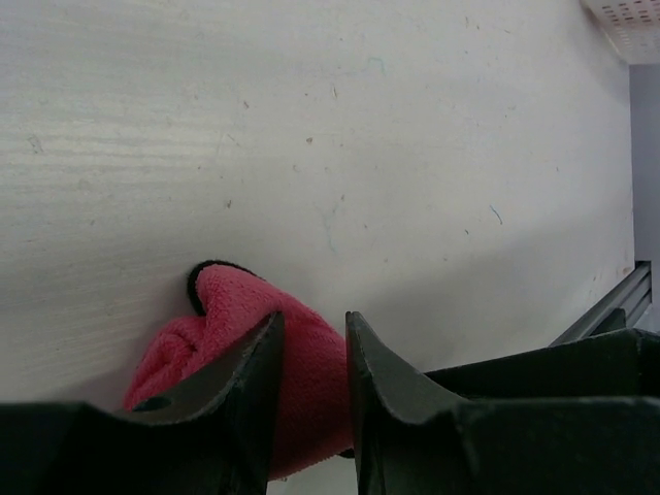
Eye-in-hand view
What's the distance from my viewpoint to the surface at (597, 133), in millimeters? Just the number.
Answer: 471
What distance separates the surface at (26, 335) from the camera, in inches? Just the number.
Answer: 4.4
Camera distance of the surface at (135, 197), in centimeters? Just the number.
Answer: 13.1
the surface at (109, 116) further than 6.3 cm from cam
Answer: yes
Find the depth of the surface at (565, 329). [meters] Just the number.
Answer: 0.407
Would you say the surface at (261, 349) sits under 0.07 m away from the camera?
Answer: no
